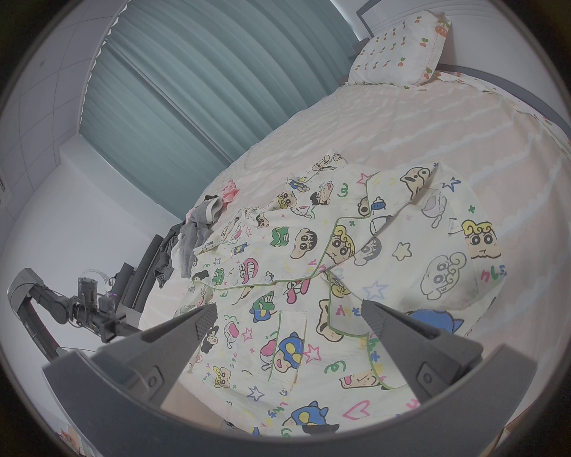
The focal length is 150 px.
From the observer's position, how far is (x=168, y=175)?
1.72 meters

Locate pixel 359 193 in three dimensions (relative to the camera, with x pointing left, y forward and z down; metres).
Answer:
(-0.106, 0.203, -0.050)

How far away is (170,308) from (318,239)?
1.909 ft

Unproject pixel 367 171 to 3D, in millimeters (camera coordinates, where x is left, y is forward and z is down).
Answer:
(-122, 205, -84)

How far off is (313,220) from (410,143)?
8.97 inches

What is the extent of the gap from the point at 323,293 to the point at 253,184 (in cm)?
48.3

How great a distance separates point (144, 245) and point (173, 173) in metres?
1.38

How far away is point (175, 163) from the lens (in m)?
1.59

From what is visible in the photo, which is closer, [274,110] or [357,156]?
[357,156]

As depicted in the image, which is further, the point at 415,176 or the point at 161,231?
the point at 161,231

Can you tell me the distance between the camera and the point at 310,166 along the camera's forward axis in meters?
0.36

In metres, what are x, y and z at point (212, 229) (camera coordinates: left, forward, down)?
(0.280, 0.560, 0.004)

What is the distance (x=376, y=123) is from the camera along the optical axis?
0.974 feet

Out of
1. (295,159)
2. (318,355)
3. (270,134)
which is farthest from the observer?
(270,134)

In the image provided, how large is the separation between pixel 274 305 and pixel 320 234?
0.12 metres

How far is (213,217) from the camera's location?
58.6 cm

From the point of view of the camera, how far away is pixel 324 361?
4.73 inches

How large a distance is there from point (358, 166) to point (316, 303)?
0.667 ft

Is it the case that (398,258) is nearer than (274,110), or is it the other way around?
(398,258)

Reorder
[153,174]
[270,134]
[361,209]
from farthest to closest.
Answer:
[153,174] > [270,134] > [361,209]

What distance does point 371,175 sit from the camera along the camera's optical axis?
198mm

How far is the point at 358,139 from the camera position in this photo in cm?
30.5

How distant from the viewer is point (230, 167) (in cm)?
125.1
